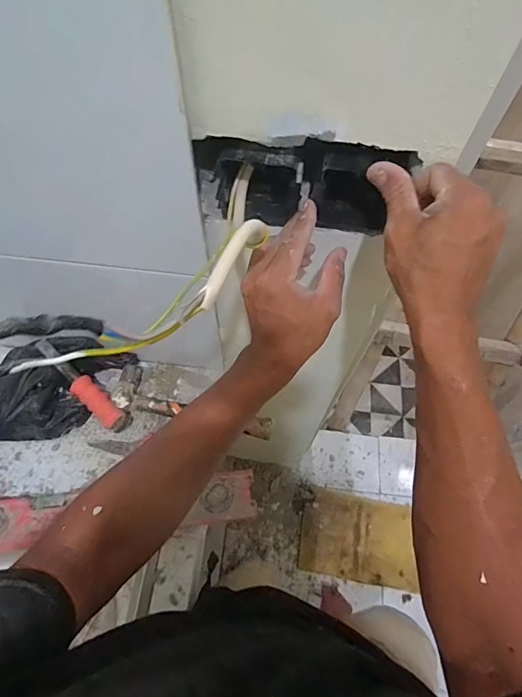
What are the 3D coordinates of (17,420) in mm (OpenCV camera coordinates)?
(-356, 104, 615)

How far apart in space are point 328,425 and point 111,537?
1.26 m

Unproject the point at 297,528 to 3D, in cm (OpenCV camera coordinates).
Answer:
(12.3, 59.2, 139.7)

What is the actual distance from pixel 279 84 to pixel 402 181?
0.11 metres

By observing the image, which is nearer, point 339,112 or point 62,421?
point 339,112

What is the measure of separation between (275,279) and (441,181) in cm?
14.1

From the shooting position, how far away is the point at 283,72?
0.27m

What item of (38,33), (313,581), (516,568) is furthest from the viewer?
(313,581)

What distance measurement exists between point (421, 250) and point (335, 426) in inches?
51.45

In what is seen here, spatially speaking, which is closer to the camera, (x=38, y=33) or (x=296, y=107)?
(x=296, y=107)

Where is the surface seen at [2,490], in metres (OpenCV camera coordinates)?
(-0.373, 0.204, 0.613)

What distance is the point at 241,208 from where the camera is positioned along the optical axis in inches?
14.82

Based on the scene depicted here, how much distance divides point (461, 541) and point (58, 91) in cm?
78.5

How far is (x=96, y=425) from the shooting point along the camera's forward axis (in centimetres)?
66.0

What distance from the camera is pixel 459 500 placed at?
0.956 feet

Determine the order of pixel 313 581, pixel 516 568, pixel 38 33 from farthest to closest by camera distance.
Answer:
1. pixel 313 581
2. pixel 38 33
3. pixel 516 568

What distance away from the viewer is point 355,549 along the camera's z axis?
1.35 m

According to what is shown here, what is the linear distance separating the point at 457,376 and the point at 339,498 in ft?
4.04

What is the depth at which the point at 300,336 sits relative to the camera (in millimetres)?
349

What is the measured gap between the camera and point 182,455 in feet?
1.23

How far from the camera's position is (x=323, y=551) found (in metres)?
1.37

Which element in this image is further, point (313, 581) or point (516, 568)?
point (313, 581)

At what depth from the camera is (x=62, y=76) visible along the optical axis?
0.62 meters
